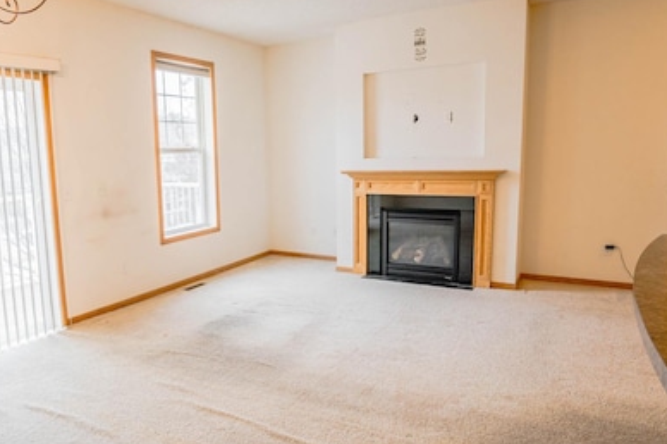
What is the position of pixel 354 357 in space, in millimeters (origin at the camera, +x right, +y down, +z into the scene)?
(113, 867, 3235)

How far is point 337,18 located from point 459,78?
1.30 meters

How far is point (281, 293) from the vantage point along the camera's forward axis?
4629mm

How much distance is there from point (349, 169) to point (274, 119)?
138 cm

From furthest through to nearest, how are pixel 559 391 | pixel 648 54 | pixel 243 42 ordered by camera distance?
pixel 243 42 → pixel 648 54 → pixel 559 391

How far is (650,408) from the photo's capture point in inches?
108

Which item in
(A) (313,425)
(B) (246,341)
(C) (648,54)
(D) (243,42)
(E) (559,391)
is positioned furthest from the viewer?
(D) (243,42)

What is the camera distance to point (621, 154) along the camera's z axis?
4873 millimetres

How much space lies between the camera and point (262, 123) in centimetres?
608

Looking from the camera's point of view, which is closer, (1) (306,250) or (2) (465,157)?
(2) (465,157)

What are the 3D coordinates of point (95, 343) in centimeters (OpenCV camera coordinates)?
(-172, 87, 331)

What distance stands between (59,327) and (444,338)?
2.88 m

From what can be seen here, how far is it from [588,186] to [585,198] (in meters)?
0.11

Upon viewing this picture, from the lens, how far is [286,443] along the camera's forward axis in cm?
225

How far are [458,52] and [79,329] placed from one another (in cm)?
410

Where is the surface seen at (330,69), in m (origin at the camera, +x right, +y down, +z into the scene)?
(-0.07, -1.75, 5.77)

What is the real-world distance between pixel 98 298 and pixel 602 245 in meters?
4.56

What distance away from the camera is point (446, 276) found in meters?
5.11

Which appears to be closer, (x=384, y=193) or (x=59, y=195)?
(x=59, y=195)

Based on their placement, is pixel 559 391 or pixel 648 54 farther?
pixel 648 54

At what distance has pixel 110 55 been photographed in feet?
12.7

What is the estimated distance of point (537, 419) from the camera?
259 centimetres

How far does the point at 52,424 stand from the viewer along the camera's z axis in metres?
2.28
